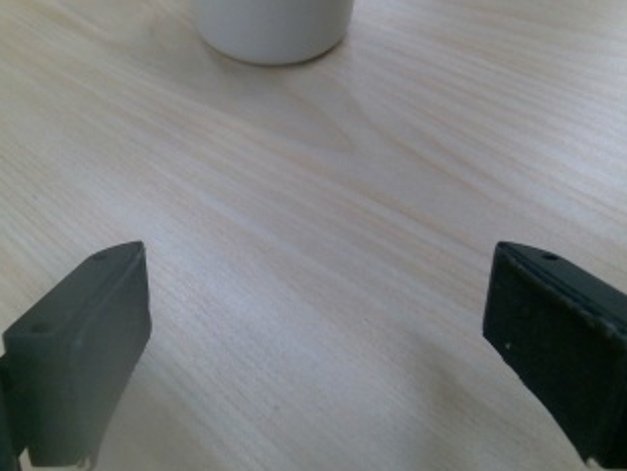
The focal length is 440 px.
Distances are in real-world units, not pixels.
The distance of point 181,17 from point 183,234 is about 122 millimeters.
Point 181,17 appears at a camera distance of 201 millimeters.
Relative to the camera, point 218,236 sits at a depth of 138 millimeters.
When point 376,411 and point 305,264 are compared by distance to the camera, the closer is point 376,411.
Taking depth into account, point 226,329 and point 376,411 are 45 millimeters apart.
The distance between the camera and point 226,329 comes out to 122 millimeters.
Straight-line distance, point 305,264 to point 218,236: 29 millimeters.
